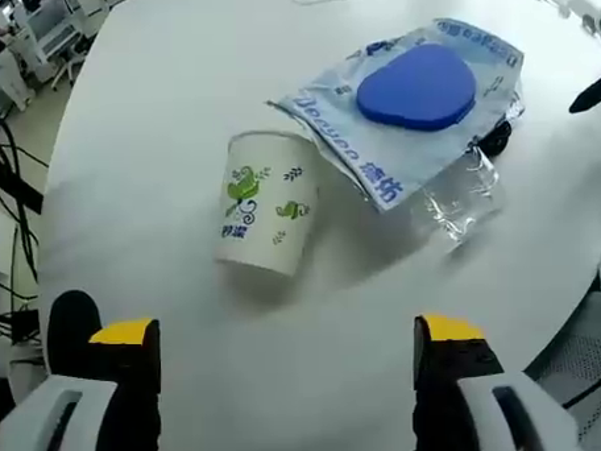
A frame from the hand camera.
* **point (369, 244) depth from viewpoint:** 20.1 centimeters
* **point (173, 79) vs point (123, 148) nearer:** point (123, 148)
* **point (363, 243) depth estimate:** 20.2 centimeters
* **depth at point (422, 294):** 18.4 centimeters
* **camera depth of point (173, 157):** 24.6 centimeters
